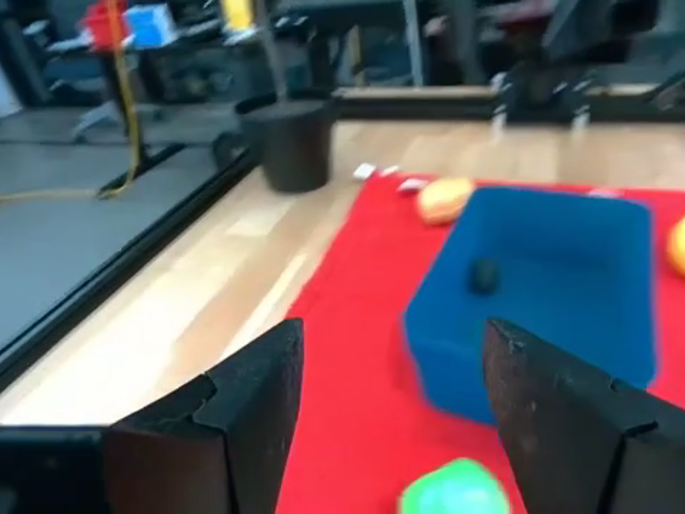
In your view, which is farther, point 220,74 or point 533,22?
point 220,74

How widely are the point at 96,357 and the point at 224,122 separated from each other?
3.426 metres

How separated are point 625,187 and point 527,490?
48.1cm

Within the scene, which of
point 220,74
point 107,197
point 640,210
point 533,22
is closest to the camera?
point 640,210

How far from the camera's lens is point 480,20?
1.249 ft

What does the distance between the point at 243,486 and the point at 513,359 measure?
5.3 cm

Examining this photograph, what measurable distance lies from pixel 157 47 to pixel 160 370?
2.114 m

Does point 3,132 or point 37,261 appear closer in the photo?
point 37,261

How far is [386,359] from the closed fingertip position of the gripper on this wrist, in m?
0.215

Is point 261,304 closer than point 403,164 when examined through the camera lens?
Yes

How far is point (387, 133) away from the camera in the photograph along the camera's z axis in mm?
680

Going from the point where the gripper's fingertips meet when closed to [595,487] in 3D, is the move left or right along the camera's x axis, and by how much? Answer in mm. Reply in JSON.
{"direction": "right", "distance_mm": 23}

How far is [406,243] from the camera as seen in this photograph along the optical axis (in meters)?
0.433

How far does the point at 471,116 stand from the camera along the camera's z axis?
684 millimetres

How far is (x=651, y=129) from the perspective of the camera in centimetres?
58.2

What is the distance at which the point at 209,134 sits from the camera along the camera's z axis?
3297mm

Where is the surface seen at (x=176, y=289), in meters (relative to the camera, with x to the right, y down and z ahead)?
(-0.149, 0.029, 0.419)

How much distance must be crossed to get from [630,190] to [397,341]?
1.033 feet

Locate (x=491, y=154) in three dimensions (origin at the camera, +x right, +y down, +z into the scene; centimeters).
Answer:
(18.7, -12.8, 57.5)

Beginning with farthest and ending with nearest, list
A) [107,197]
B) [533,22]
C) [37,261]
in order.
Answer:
[107,197]
[37,261]
[533,22]

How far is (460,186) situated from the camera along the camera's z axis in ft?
1.462

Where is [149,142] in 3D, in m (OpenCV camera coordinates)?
(-1.379, -0.820, 3.330)

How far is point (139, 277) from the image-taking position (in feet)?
1.451

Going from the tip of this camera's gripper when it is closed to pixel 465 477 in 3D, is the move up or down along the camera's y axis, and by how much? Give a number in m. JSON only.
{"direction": "down", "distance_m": 0.077}

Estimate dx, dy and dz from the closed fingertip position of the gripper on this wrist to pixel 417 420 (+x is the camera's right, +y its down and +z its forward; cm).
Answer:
(3.2, 7.7, 16.4)

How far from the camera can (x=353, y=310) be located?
0.364m

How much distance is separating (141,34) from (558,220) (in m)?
2.217
